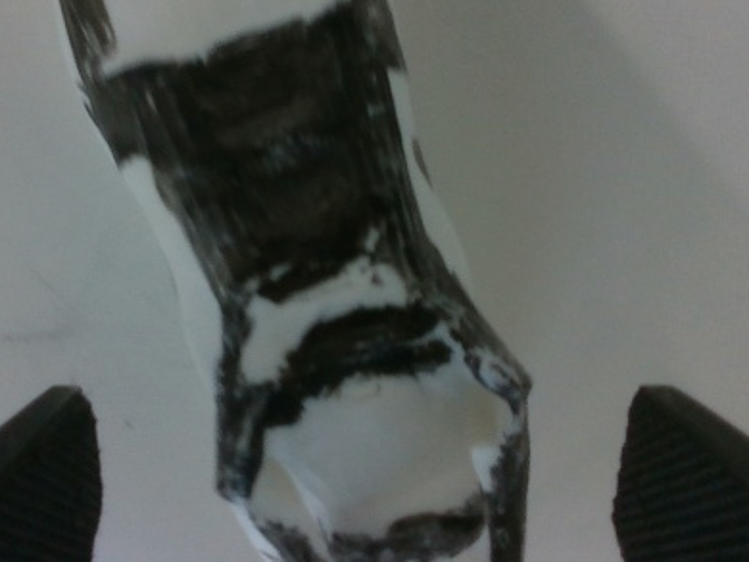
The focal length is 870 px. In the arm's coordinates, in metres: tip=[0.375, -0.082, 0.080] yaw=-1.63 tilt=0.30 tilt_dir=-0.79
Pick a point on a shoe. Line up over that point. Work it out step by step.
Shoe: at (317, 256)
Spot straight below the gripper: (359, 455)
Gap right in the picture ≈ -0.007 m
Gap up in the picture ≈ 0.029 m
Picture right, in the arm's axes = (cos(yaw), sin(yaw)) = (cos(-1.63), sin(-1.63)) = (-0.059, -0.998)
Picture up, in the arm's axes = (-sin(yaw), cos(yaw)) = (0.998, -0.059)
Move = gap right × picture right + gap up × picture up = -0.007 × (-0.059, -0.998) + 0.029 × (0.998, -0.059) = (0.029, 0.005) m
Goal = tip + move = (0.375, -0.082) + (0.029, 0.005) = (0.404, -0.077) m
Distance to move = √(0.029² + 0.005²) = 0.029 m
Lined up to begin with (within 0.02 m)? 0.029 ≥ 0.02, so no
